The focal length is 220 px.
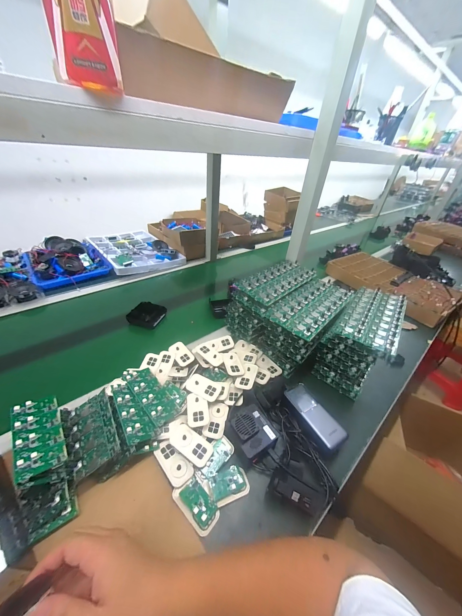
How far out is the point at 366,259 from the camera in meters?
1.121

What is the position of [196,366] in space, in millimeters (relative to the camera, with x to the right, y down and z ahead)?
(-82, 139, 533)

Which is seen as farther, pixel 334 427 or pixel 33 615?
pixel 334 427

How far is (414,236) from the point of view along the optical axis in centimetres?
154.3

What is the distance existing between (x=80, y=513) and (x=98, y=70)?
584 millimetres

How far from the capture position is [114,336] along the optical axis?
67.8 centimetres

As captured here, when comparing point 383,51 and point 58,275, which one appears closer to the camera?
point 58,275

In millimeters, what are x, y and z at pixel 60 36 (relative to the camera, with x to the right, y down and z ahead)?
(-177, -282, 234)

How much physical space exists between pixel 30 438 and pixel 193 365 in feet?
1.001

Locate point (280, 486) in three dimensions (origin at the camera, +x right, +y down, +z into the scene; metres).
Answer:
(0.075, 0.271, 0.341)

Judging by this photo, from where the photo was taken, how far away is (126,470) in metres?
0.368

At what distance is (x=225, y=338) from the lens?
0.615 metres

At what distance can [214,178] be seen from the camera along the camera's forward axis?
87.5cm

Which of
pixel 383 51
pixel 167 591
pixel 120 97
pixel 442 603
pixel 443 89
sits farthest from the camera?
pixel 443 89

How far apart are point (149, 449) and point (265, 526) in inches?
8.50

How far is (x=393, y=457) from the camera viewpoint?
713 millimetres

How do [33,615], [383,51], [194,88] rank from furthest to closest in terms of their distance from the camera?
[383,51] → [194,88] → [33,615]

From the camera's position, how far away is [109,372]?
654mm

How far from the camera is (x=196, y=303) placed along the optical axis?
2.523 feet

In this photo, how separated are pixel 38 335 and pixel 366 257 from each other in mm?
1455

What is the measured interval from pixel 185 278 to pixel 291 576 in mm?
951

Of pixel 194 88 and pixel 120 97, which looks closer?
pixel 120 97

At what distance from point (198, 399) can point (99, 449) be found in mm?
178
